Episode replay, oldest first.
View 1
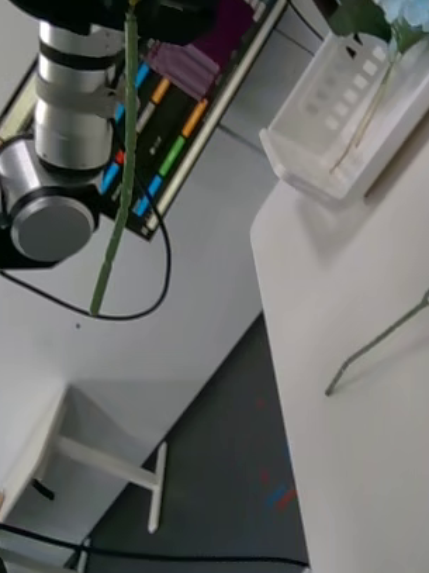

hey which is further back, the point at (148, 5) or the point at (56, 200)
The point at (56, 200)
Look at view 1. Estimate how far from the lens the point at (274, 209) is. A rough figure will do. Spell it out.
One hundred five centimetres
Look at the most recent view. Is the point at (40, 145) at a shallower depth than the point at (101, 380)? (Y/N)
Y
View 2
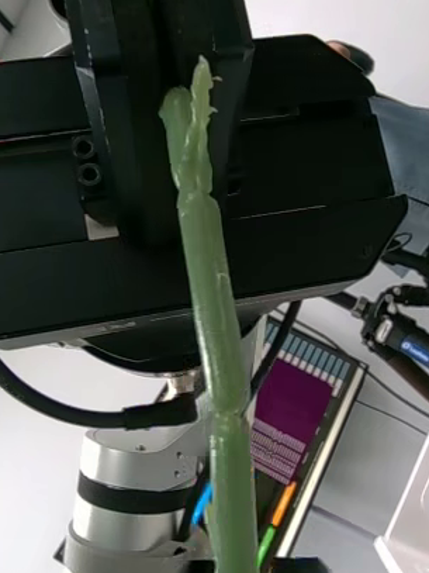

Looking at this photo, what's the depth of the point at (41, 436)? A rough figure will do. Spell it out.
Two hundred twenty-one centimetres
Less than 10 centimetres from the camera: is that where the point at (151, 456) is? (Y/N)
N
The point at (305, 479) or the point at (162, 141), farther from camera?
The point at (305, 479)
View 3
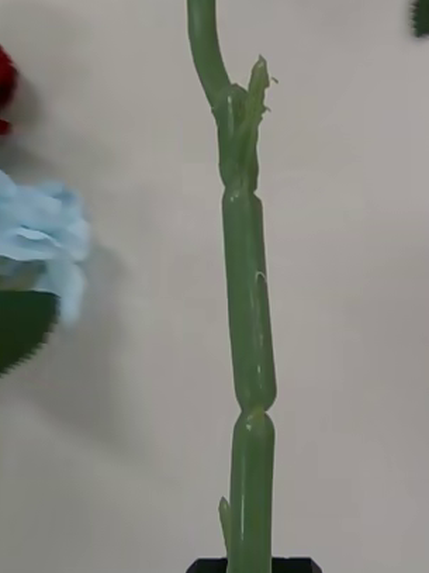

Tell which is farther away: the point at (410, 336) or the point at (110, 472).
The point at (110, 472)
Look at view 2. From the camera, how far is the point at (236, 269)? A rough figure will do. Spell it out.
Thirteen centimetres
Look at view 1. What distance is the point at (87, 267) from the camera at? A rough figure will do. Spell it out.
Two hundred seventy-nine centimetres
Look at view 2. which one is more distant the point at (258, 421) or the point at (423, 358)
The point at (258, 421)
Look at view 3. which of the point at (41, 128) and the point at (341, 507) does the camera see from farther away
The point at (41, 128)
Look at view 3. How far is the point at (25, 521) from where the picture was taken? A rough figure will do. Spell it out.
Thirty-two centimetres
